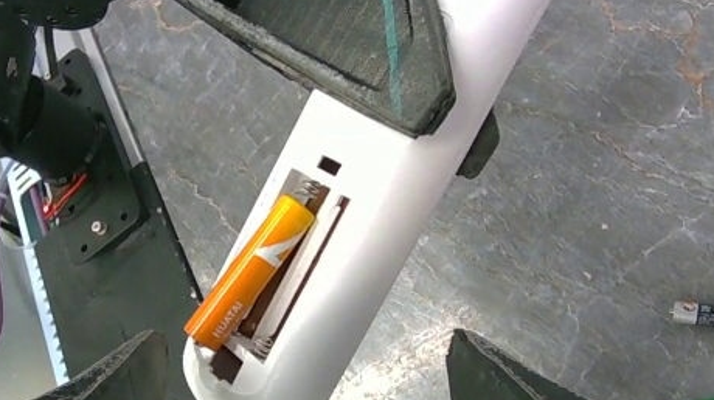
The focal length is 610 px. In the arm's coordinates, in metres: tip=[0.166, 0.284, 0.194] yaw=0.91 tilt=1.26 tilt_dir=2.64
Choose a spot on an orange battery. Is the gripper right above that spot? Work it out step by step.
Orange battery: at (283, 228)
Where the gripper would land: (304, 343)
Offset right in the picture ≈ 0.000 m
Offset up in the picture ≈ 0.026 m
Picture right, in the arm's axes = (cos(yaw), sin(yaw)) = (cos(0.91), sin(0.91)) = (0.614, 0.790)
Picture up, in the arm's axes = (-sin(yaw), cos(yaw)) = (-0.790, 0.614)
Move = offset right × picture right + offset up × picture up = 0.000 × (0.614, 0.790) + 0.026 × (-0.790, 0.614) = (-0.021, 0.016) m
New position = tip + move = (0.166, 0.284) + (-0.021, 0.016) = (0.145, 0.300) m
Distance to move = √((-0.021)² + 0.016²) = 0.026 m
Lined up (within 0.02 m)? 0.026 ≥ 0.02, so no
